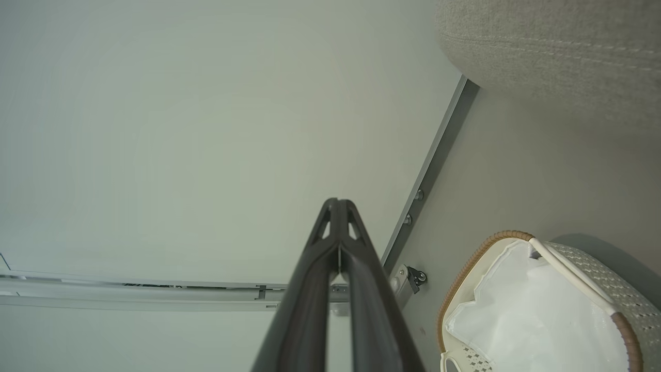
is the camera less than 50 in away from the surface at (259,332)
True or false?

true

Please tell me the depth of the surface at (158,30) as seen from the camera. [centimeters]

approximately 47.6 cm

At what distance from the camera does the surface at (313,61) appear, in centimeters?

approximately 54.9 cm

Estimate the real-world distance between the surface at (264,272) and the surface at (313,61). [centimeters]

approximately 66.7 cm

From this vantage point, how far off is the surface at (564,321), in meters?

approximately 0.354 m

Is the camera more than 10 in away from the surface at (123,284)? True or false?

true

